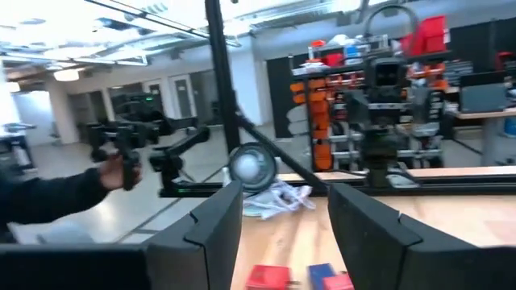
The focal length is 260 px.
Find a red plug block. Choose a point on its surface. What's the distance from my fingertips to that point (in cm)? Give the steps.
Where the fingertips would meet: pixel (283, 189), depth ≈ 10.9 cm
Red plug block: pixel (269, 277), depth ≈ 37.1 cm
Ahead = object depth − fingertip depth = 37.1 − 10.9 = 26.2 cm
Right of the fingertips ≈ 0.5 cm
Down from the fingertips ≈ 17.1 cm
Distance = √(ahead² + right² + down²) = √(26.2² + 0.5² + 17.1²) = 31.3 cm
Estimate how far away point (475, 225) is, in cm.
45.9
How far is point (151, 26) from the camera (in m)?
4.61
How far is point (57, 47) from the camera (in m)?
4.88
